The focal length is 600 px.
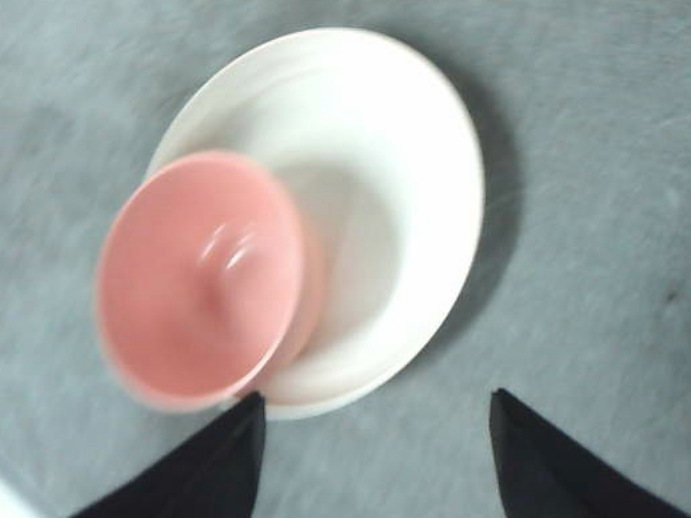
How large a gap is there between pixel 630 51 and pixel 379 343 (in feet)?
0.580

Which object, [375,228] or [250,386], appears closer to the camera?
[250,386]

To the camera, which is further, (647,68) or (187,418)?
(187,418)

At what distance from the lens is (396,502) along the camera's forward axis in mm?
273

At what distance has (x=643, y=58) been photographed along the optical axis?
26.6cm

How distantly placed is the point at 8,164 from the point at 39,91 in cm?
5.9

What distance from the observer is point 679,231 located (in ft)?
0.800

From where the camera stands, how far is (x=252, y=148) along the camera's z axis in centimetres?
35.7

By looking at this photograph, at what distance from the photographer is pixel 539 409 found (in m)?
0.254

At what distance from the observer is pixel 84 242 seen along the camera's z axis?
406 mm

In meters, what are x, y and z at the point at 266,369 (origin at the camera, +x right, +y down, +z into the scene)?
(-0.035, 0.048, 0.264)

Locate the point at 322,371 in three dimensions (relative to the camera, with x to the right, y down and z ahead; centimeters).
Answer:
(-1.1, 5.6, 29.6)

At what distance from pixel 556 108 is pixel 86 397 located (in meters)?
0.315

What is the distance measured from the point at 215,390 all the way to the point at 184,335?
5.3 cm

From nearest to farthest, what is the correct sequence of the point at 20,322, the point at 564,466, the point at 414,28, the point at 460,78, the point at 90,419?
the point at 564,466, the point at 460,78, the point at 414,28, the point at 90,419, the point at 20,322

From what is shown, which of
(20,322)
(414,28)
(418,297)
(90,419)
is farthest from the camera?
(20,322)

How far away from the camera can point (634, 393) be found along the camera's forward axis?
0.238 meters

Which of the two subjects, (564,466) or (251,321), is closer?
(564,466)

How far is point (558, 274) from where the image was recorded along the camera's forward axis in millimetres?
263

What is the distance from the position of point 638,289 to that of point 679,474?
0.074m

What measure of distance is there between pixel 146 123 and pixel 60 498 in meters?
0.238

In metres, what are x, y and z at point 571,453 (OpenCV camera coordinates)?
(0.035, 0.030, 0.091)

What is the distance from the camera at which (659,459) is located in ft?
0.750
